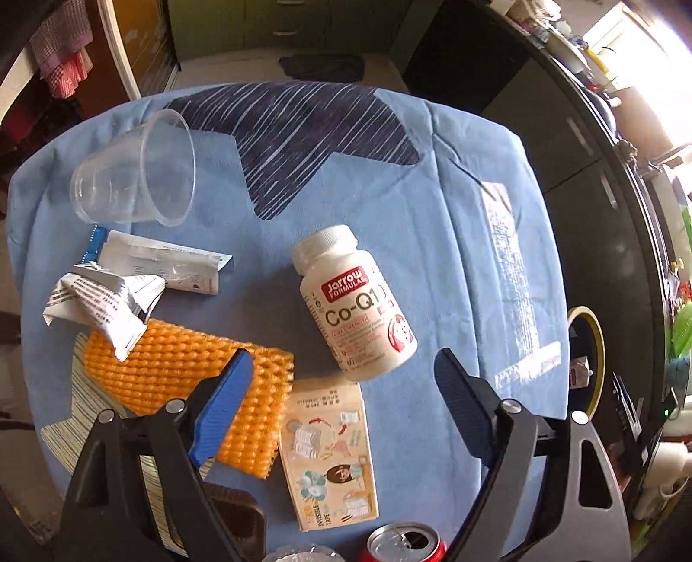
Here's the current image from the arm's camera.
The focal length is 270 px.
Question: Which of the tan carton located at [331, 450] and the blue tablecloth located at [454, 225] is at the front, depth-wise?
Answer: Going with the tan carton.

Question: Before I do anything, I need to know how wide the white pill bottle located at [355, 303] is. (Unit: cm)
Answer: 4 cm wide.

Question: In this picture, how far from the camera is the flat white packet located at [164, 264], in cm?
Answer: Looks like 13 cm.

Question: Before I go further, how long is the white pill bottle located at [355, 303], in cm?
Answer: Approximately 8 cm.

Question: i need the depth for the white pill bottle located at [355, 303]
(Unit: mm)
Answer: That's 132 mm.

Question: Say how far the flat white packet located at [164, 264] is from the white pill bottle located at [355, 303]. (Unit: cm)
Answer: It comes to 11 cm.

